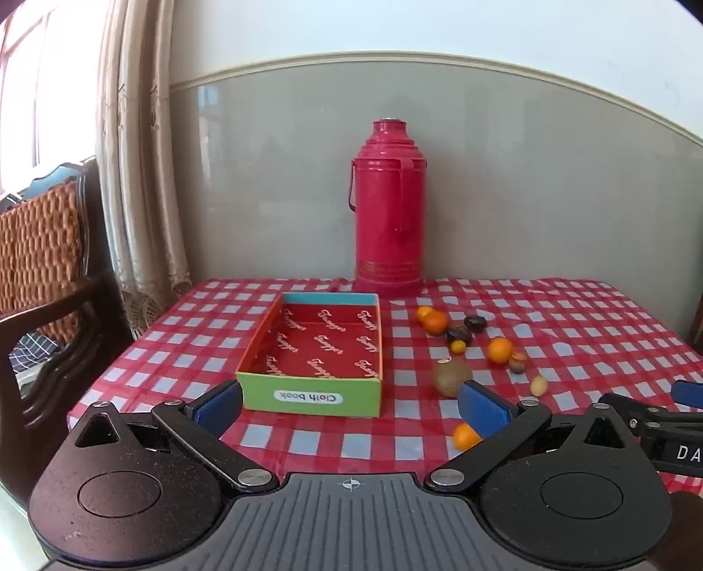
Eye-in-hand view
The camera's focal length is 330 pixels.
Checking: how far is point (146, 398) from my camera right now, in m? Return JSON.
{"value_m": 0.37}

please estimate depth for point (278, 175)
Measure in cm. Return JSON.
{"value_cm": 73}

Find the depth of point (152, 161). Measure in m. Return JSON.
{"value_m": 0.65}

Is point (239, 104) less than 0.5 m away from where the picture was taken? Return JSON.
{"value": false}

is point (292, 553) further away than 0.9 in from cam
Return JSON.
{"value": true}

